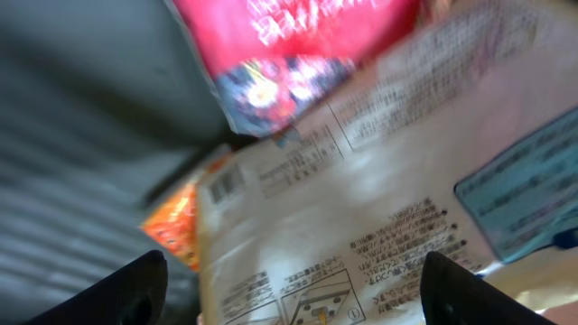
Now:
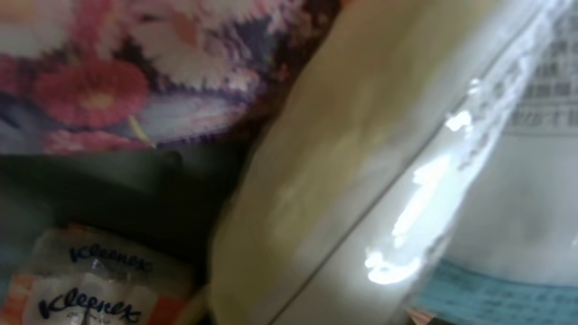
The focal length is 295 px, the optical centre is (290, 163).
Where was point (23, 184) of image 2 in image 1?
[78, 91]
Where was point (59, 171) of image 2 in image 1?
[100, 84]
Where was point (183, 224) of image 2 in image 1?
[174, 121]
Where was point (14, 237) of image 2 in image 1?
[70, 127]
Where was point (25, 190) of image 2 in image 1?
[79, 95]
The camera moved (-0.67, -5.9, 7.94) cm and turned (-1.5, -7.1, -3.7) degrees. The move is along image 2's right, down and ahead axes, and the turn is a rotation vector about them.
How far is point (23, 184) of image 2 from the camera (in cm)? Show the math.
In image 1: (78, 91)
Lens distortion: small
With the camera's turn undone = (78, 91) rotated by (1.5, 7.1, 3.7) degrees = (133, 77)
Shift in x = 133 − 23 = 110 px
Pixels from centre = 133 − 290 = -157 px
Depth = (focal length × move right − pixels from centre × move ahead) / shift = (295 × (-0.67) − (-157) × 7.94) / 110 = (-197.65 − (-1246.58)) / 110 = 1048.93 / 110 = 9.5 cm
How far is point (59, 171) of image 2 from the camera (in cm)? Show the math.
In image 1: (100, 84)
Lens distortion: small
With the camera's turn undone = (100, 84) rotated by (1.5, 7.1, 3.7) degrees = (152, 71)
Shift in y = 71 − 171 = -100 px
Pixels from centre = 71 − 163 = -92 px
Depth = (focal length × move down − pixels from centre × move ahead) / shift = (295 × (-5.9) − (-92) × 7.94) / (-100) = (-1740.5 − (-730.48)) / (-100) = -1010.02 / (-100) = 10.1 cm
